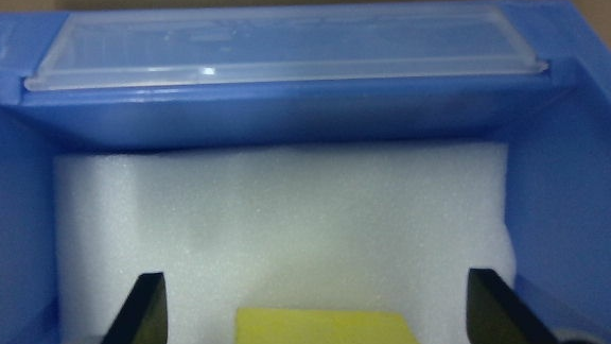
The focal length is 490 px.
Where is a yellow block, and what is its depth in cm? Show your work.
Pixel: (269, 333)
Edges: (237, 333), (412, 333)
Size in the image = 412 - 237 = 175 px
Actual size ≈ 6.4 cm
Depth = focal length * actual size / size in the image = 490 * 6.4 / 175 = 17.9 cm
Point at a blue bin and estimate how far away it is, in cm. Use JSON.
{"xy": [516, 72], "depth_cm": 15.4}
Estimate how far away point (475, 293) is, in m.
0.134
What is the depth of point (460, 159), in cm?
18.8
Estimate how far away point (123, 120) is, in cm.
16.0
